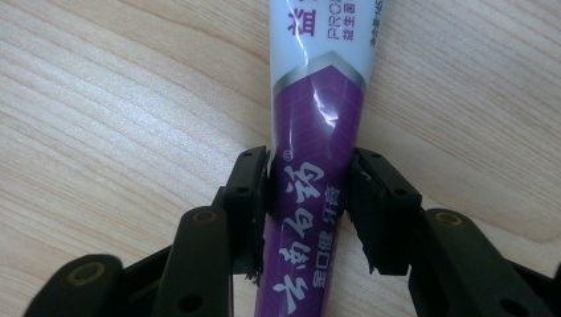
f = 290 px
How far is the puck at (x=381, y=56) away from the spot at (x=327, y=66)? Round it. Not in the image
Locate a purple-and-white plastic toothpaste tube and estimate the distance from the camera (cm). (x=315, y=126), 9 cm
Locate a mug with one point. Not visible
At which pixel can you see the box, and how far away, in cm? Can't see any box
